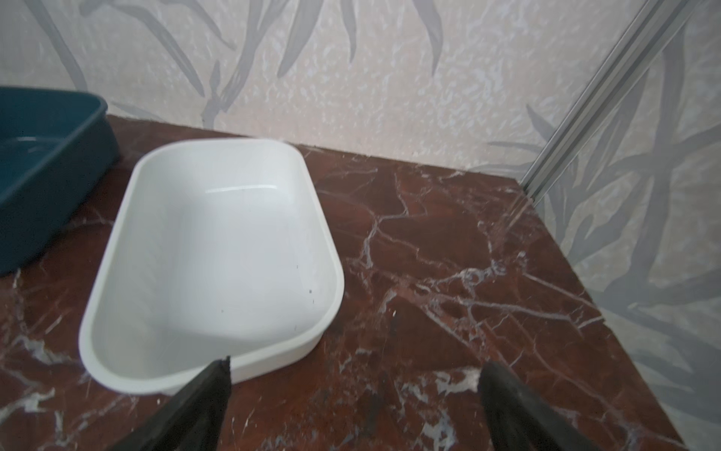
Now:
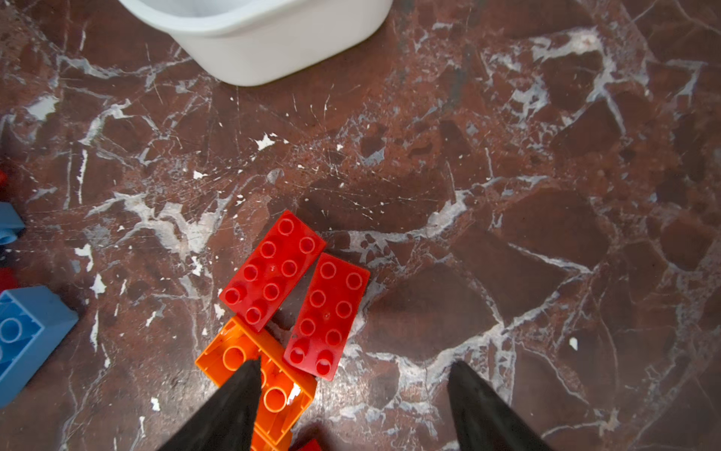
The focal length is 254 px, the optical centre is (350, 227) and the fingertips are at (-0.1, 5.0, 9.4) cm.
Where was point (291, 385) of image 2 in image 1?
out of view
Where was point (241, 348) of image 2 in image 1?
out of view
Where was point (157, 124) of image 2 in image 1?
[64, 424]
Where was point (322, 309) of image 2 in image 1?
out of view
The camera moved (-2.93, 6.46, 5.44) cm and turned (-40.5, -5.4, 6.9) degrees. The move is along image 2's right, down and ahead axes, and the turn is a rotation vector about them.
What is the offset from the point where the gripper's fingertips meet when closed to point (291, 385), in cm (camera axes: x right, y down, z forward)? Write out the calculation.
Match in image 1: out of view, so can't triangulate
Depth by eye ≈ 14.6 cm
Right of the camera ≈ -3.4 cm
Down from the camera ≈ 8.5 cm
Offset = (right, down, depth) - fingertips = (-3.4, 8.5, 14.6) - (-0.1, 5.0, 9.4) = (-3.3, 3.5, 5.2) cm
Between the fingers? no
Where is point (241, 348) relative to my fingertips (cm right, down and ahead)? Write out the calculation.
Match in image 1: out of view, so can't triangulate
Depth by eye ≈ 14.6 cm
Right of the camera ≈ -6.3 cm
Down from the camera ≈ 6.5 cm
Offset = (right, down, depth) - fingertips = (-6.3, 6.5, 14.6) - (-0.1, 5.0, 9.4) = (-6.2, 1.5, 5.2) cm
Between the fingers? no
